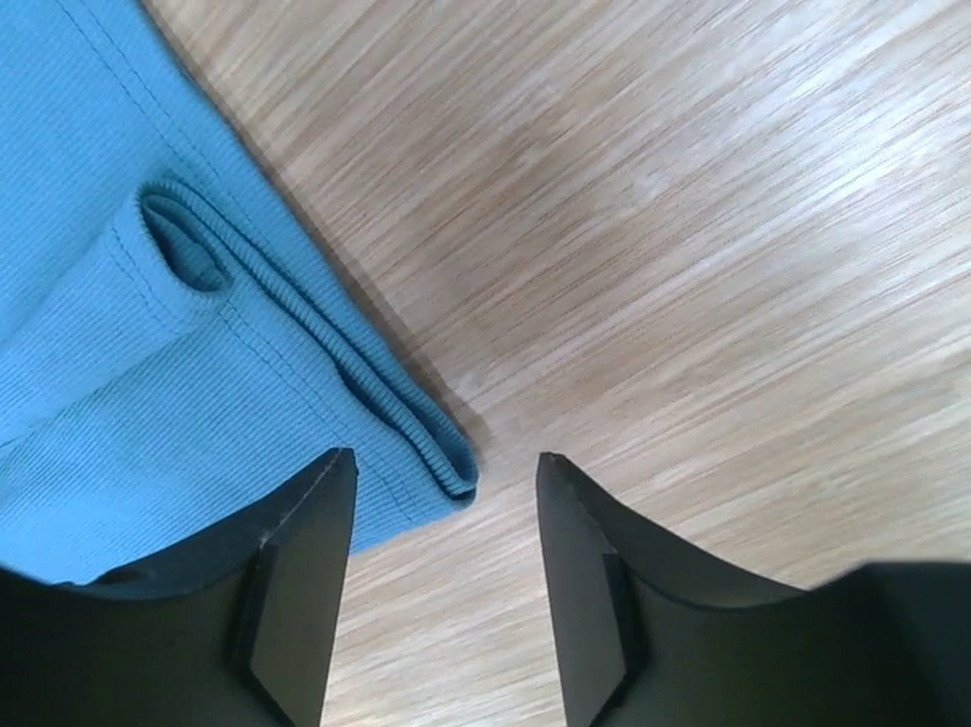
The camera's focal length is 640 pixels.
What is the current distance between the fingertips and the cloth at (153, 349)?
That's about 0.09 m.
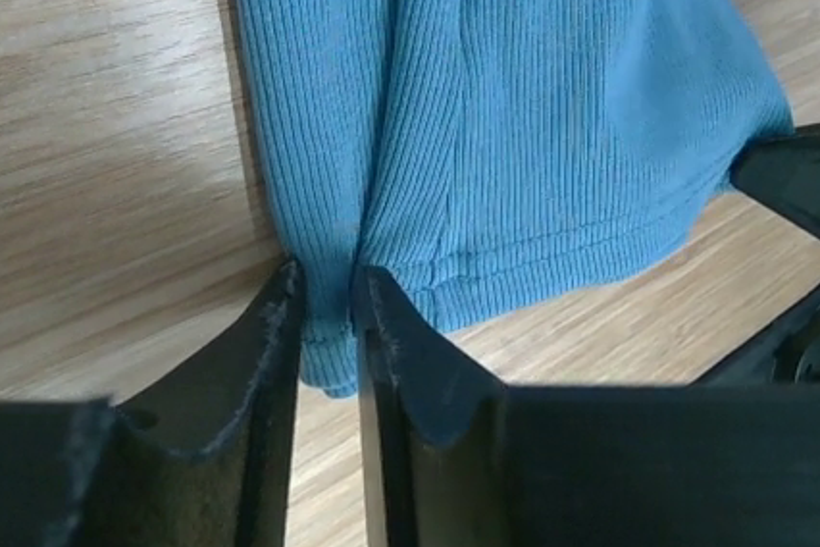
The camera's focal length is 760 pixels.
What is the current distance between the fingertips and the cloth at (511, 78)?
That's about 0.06 m.
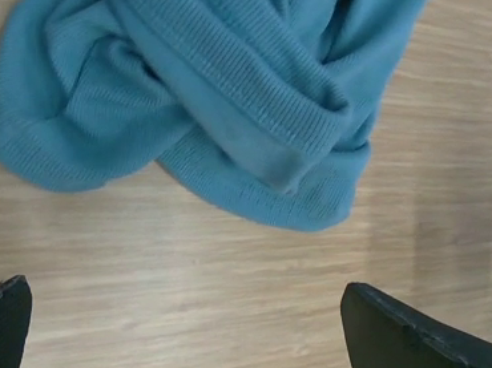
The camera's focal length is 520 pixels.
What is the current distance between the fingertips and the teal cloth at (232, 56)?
That's about 0.09 m.
